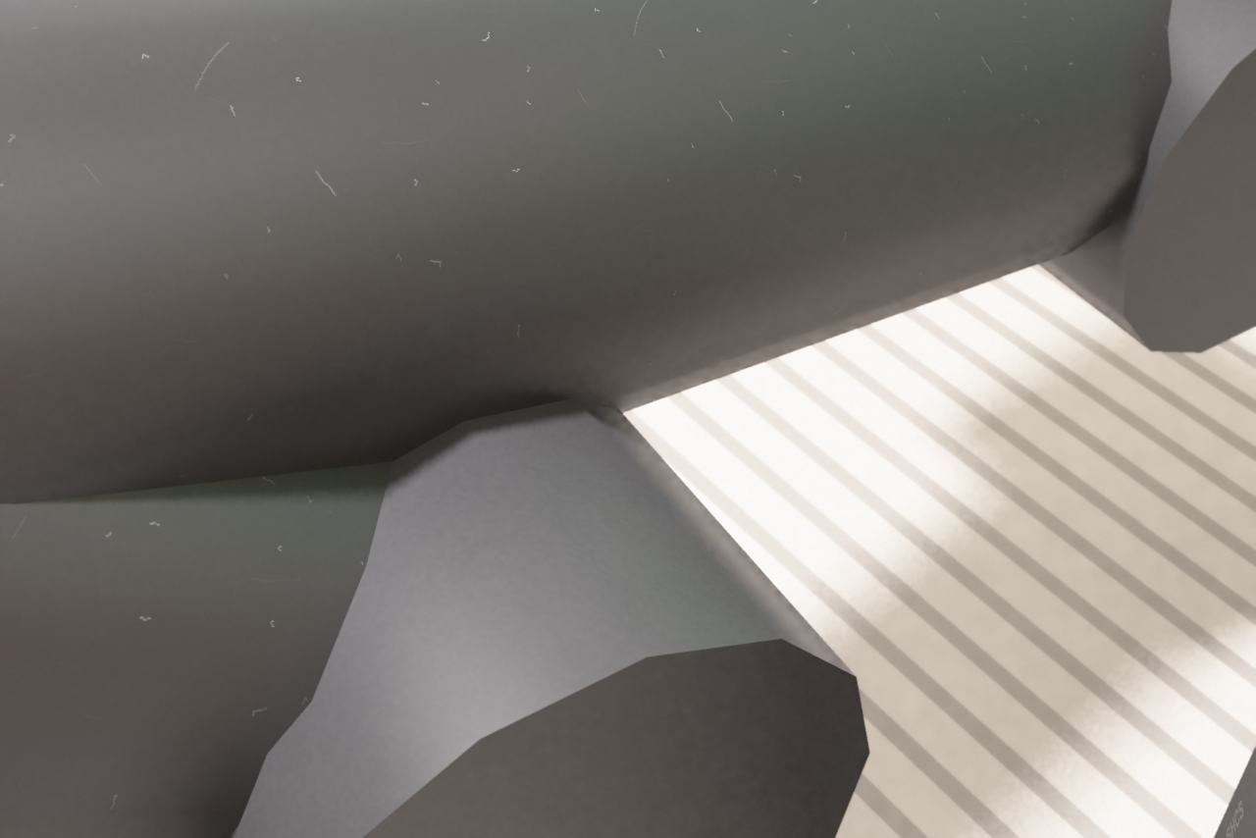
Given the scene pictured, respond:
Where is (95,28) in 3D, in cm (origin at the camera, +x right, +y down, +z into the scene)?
(-4.7, -3.5, 14.2)

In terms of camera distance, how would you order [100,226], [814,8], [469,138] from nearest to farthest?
[100,226] → [469,138] → [814,8]

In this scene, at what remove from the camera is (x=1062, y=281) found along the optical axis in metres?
0.31

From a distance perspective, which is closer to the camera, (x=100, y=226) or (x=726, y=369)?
(x=100, y=226)

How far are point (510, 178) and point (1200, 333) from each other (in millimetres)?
187

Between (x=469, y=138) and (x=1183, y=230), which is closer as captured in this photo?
(x=469, y=138)

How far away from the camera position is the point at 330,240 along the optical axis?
0.479ft

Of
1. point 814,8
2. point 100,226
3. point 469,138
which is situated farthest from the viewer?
point 814,8

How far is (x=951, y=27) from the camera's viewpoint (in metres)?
0.22

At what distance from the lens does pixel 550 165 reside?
6.54 inches

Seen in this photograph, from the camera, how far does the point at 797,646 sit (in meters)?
0.16

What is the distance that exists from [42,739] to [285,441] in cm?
3.4

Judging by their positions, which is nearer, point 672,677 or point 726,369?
point 672,677

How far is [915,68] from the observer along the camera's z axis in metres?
0.21

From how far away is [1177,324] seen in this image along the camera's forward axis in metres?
0.30

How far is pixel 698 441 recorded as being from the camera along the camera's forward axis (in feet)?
1.60

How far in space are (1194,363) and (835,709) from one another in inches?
15.09

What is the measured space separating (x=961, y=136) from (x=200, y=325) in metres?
0.12

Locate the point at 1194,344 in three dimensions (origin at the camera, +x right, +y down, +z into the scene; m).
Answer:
(0.109, -0.014, 0.306)

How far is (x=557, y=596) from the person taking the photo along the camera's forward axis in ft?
0.49

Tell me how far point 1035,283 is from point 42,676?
463mm

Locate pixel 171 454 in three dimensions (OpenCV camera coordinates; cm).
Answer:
(-4.0, 0.3, 13.8)
